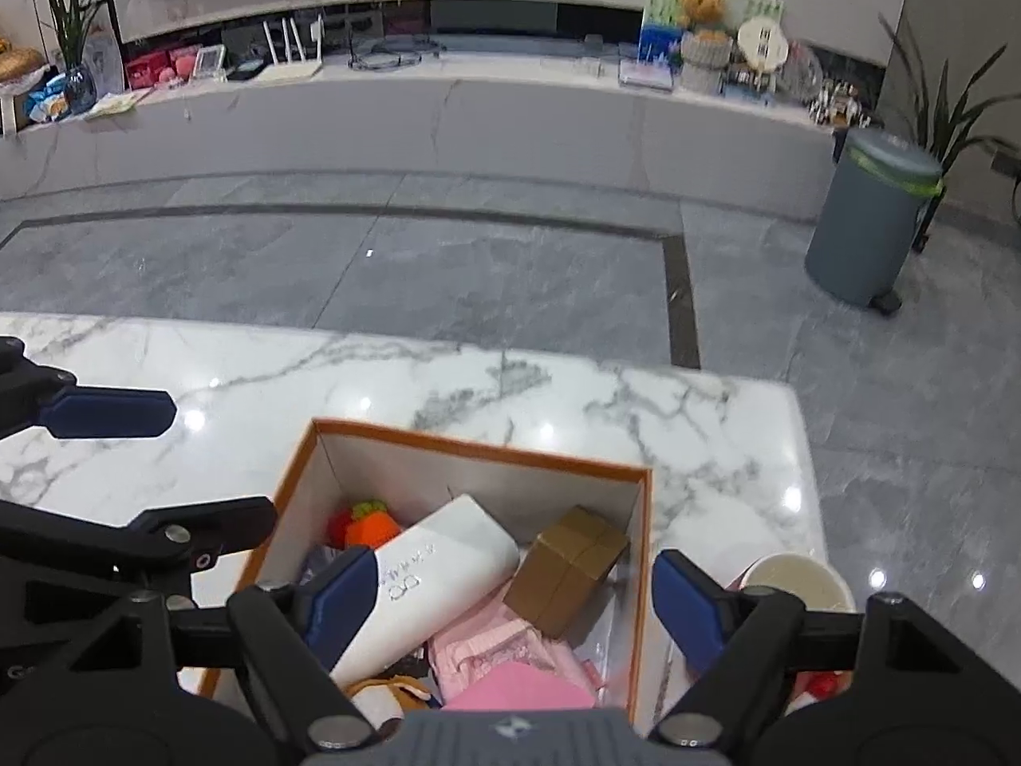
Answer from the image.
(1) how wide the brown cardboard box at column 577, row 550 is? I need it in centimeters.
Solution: 4.4
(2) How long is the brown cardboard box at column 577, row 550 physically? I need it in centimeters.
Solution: 7.9
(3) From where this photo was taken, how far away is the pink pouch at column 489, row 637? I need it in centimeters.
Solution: 34.8
